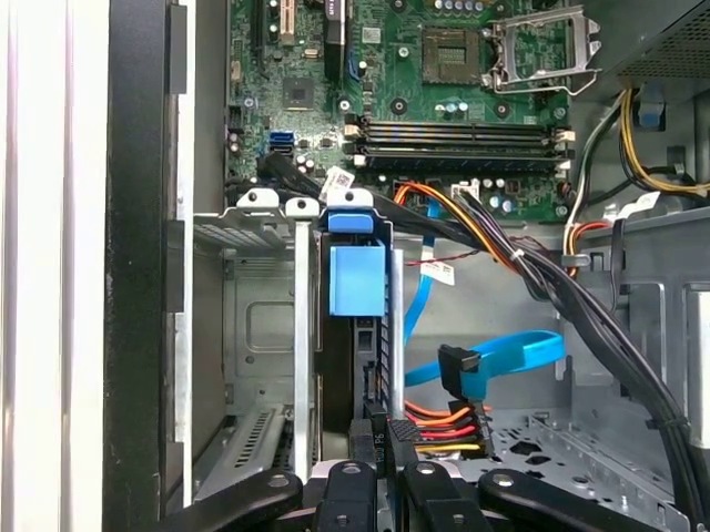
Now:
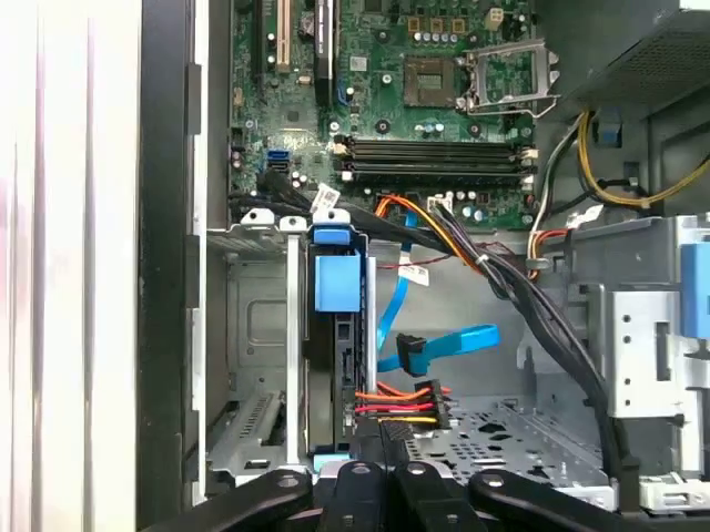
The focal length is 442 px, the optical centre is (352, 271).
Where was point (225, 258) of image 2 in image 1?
[222, 255]
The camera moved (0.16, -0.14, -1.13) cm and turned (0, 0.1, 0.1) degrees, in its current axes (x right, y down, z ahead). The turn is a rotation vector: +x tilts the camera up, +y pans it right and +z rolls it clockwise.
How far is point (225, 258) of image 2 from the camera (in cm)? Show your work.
Match in image 1: (222, 255)
Lens distortion: small
Corrected for the turn = (222, 255) rotated by (0, -0.1, -0.1) degrees = (221, 255)
Parallax in x = 221 - 225 = -4 px, too small to triangulate
Depth by eye ≈ 31.7 cm
